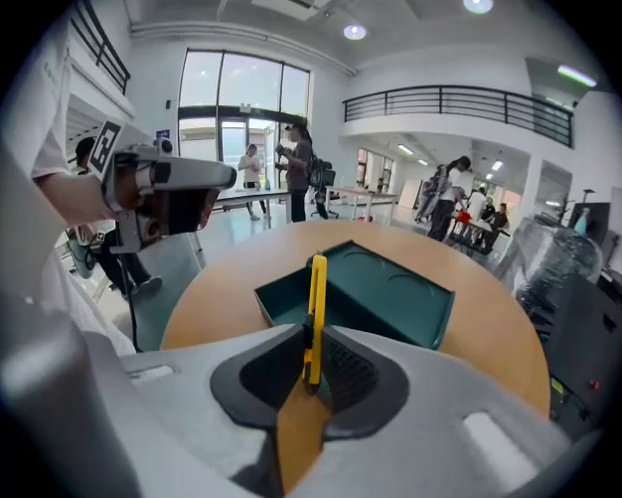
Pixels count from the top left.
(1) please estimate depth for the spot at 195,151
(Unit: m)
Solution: Around 2.646 m.
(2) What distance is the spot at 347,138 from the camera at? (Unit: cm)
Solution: 426.7 cm from the camera.
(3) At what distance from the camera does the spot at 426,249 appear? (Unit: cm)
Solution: Depth: 52.1 cm.
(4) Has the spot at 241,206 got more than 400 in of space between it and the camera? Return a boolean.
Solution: False
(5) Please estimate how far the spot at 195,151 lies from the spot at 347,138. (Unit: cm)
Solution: About 445.1 cm apart.
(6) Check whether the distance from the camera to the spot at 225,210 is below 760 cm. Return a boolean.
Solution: True
